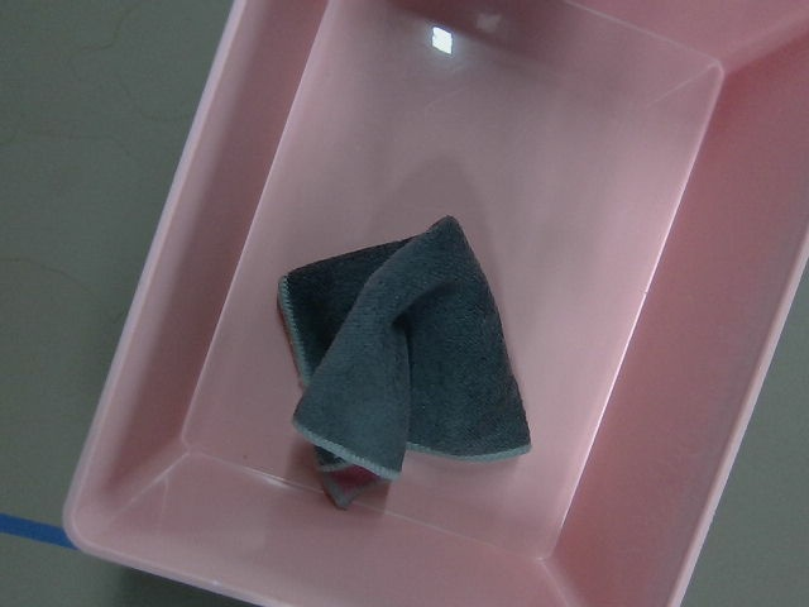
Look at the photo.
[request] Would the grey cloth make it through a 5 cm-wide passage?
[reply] no
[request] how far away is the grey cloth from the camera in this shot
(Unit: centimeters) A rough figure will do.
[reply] 28
